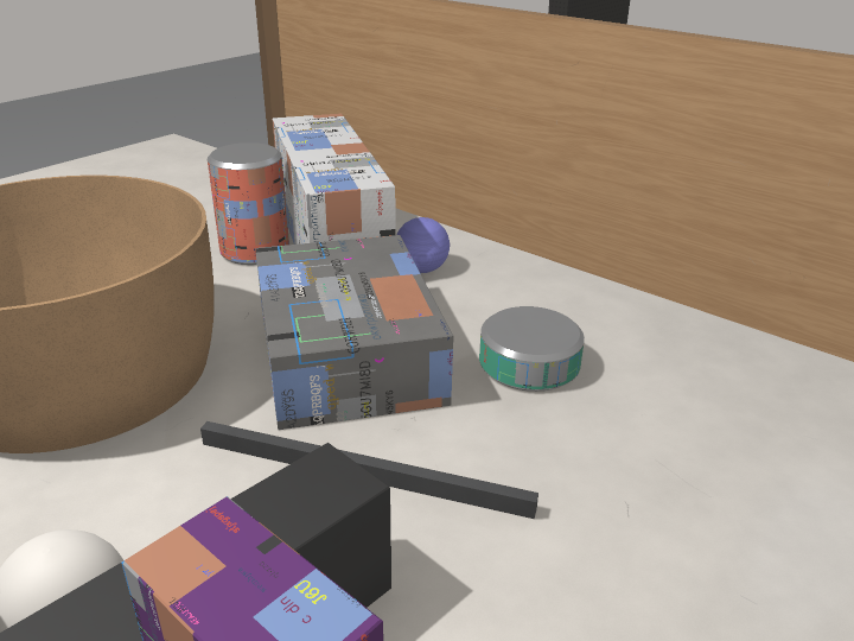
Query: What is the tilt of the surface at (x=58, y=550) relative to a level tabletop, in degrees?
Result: approximately 9°
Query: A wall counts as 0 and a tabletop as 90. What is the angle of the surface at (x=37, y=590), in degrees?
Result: approximately 54°
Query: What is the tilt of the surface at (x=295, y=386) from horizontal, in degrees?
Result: approximately 90°
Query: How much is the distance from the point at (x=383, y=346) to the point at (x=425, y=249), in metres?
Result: approximately 0.223 m
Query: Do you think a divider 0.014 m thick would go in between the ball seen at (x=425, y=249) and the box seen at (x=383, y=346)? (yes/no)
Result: yes
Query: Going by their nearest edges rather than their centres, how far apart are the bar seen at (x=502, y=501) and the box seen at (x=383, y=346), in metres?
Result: approximately 0.022 m
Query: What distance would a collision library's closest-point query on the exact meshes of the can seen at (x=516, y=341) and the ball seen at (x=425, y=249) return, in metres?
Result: approximately 0.126 m
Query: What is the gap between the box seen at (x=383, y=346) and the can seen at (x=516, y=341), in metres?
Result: approximately 0.038 m
